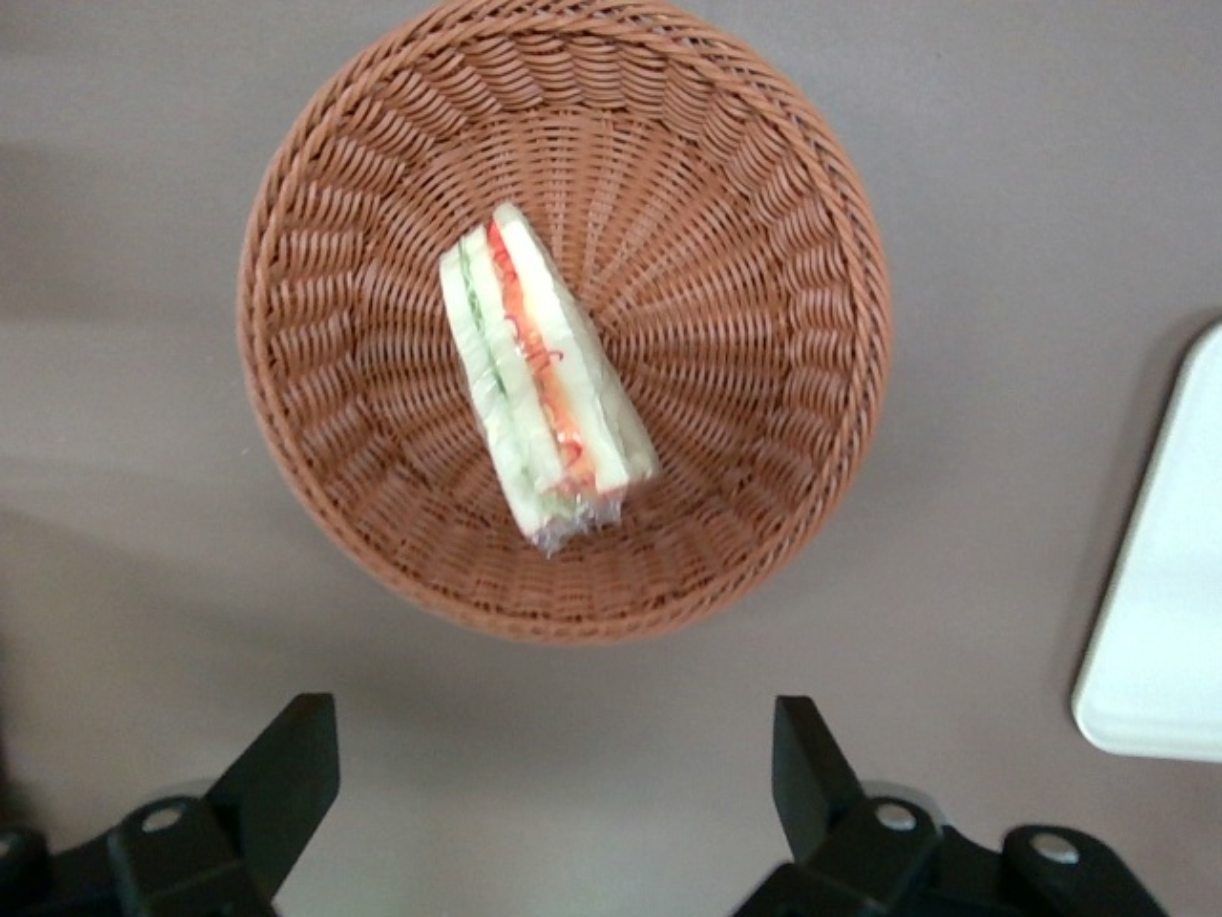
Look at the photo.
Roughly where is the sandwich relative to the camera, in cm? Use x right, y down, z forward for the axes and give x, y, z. [-3.0, -2.4, 29.0]
